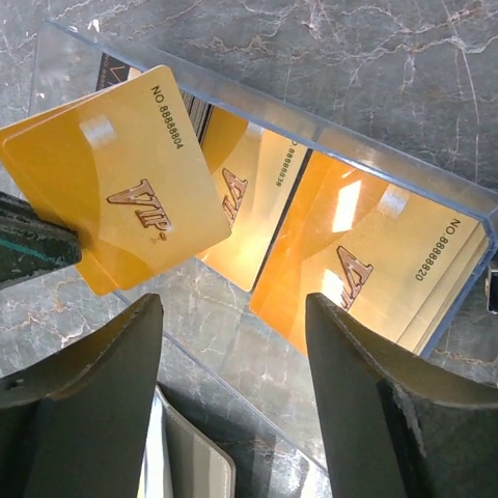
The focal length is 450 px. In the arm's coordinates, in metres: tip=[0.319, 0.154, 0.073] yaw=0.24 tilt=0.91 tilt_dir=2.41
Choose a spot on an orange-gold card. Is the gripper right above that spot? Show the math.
Orange-gold card: pixel (120, 191)
Where the gripper would land: (297, 277)
Offset right in the image ≈ -0.039 m
Offset up in the image ≈ 0.036 m
Image right, in the arm's axes = (cos(yaw), sin(yaw)) = (cos(0.24), sin(0.24)) = (0.971, 0.238)
Image up, in the arm's axes = (-sin(yaw), cos(yaw)) = (-0.238, 0.971)
Move = offset right * image right + offset up * image up = -0.039 * (0.971, 0.238) + 0.036 * (-0.238, 0.971) = (-0.046, 0.026) m
Goal = tip + move = (0.319, 0.154) + (-0.046, 0.026) = (0.273, 0.180) m
Length of the move = sqrt((-0.046)^2 + 0.026^2) = 0.053 m
Lined up (within 0.02 m)? 0.053 >= 0.02, so no
